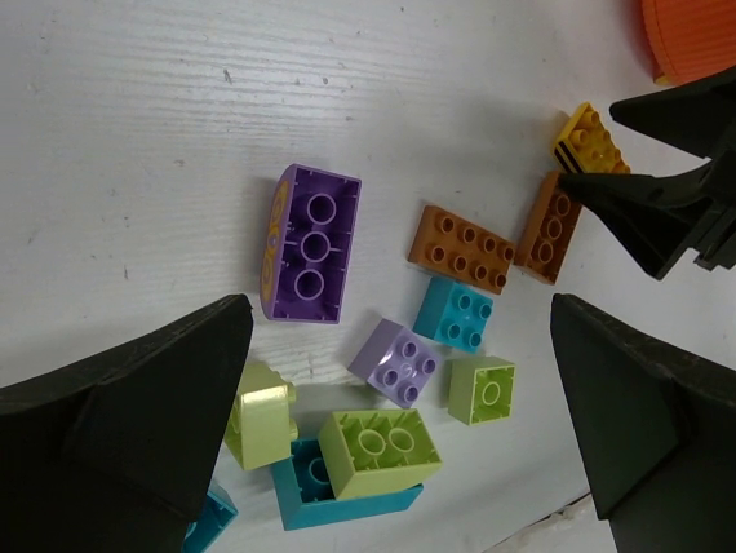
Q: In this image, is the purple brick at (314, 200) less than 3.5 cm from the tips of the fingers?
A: Nope.
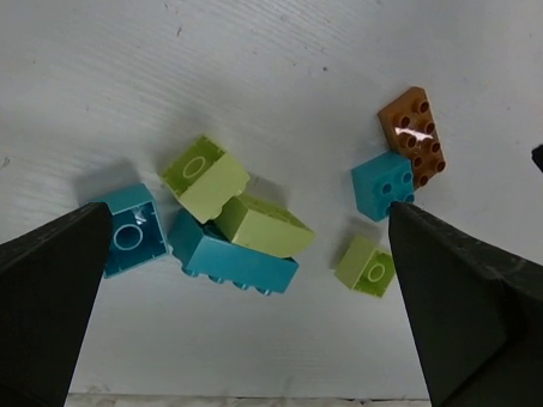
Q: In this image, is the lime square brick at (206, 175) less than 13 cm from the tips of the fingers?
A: Yep.
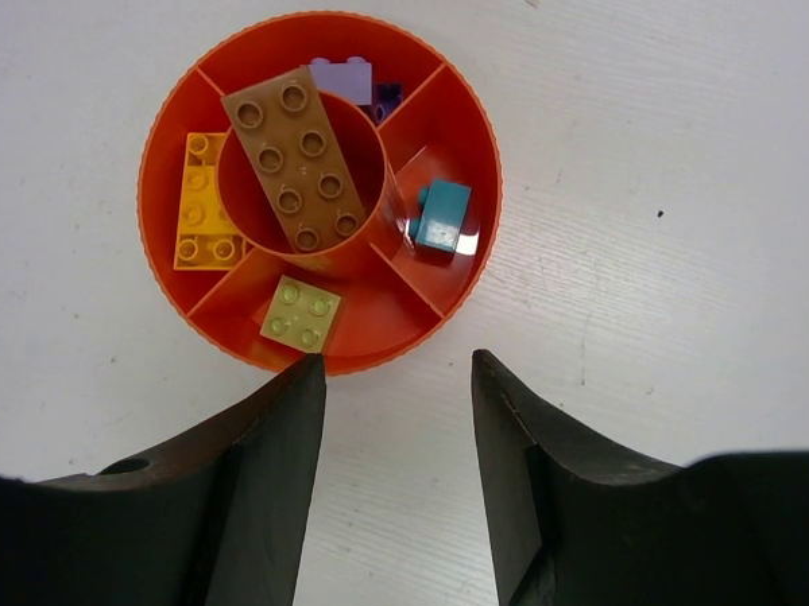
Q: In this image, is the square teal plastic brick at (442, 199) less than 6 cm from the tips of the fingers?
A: Nope.
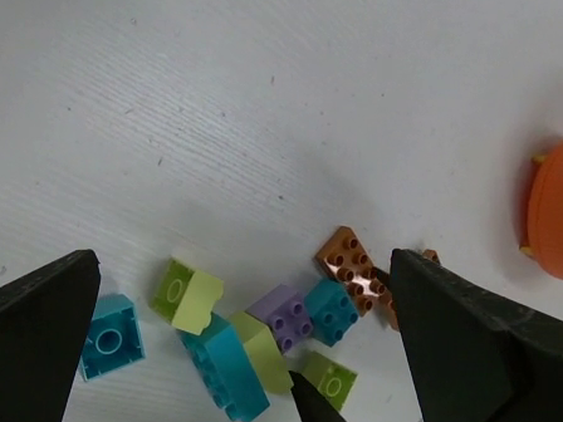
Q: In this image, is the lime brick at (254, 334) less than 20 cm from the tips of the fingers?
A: Yep.
